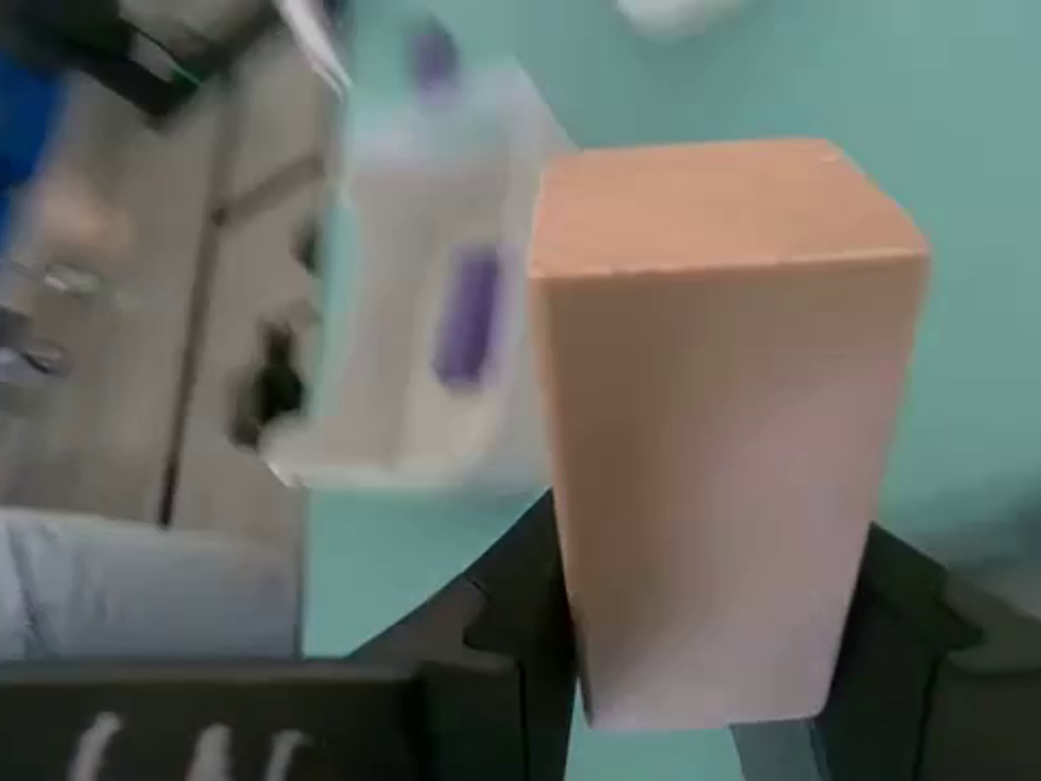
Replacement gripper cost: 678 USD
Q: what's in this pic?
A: A gripper's dark jaws hold an orange-pink block above a teal surface, with a pale container and purple objects blurred behind it.
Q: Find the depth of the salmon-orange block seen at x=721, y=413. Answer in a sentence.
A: The distance from the camera to the salmon-orange block seen at x=721, y=413 is 6 centimeters.
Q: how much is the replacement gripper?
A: It costs 678 USD.
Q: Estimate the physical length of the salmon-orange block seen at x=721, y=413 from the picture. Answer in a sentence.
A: The longest side of the salmon-orange block seen at x=721, y=413 is approximately 7 centimeters.
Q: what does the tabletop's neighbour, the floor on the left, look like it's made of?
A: It looks like grey wood or wood-look planks, though it's blurry.
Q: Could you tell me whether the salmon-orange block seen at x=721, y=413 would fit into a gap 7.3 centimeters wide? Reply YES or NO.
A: YES.
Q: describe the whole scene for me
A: A dark two-jaw gripper is holding a salmon-orange rectangular block over a teal surface. Behind it is a blurry whitish tray or bin with a purple object in it, and another purple item is near the top. On the left there's a greyish floor with some dark, blurry items and a bit of blue.
